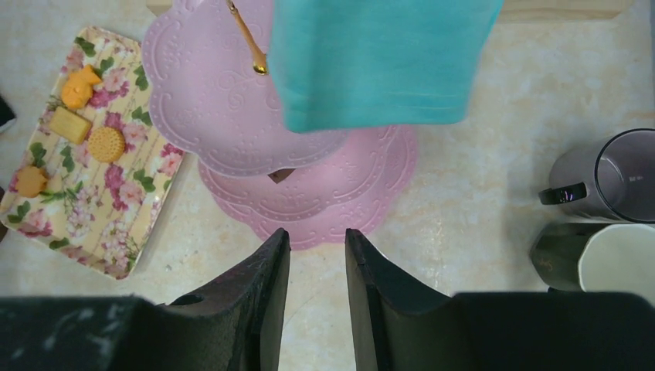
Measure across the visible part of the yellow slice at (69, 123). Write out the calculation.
Physical span ≈ 3.3 cm
Endpoints: (63, 136), (75, 114)
Apparent span = sqrt((75 - 63)^2 + (136 - 114)^2) = 25 px
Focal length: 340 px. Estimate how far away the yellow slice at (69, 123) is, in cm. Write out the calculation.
Distance from the camera = focal length * physical span / apparent span = 340 * 3.3 / 25 = 44.9 cm
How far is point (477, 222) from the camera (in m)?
0.400
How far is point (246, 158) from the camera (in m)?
0.215
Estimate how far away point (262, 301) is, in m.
0.080
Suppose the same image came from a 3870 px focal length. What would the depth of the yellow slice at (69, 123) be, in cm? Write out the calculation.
Distance from the camera = focal length * physical span / apparent span = 3870 * 3.3 / 25 = 510.8 cm
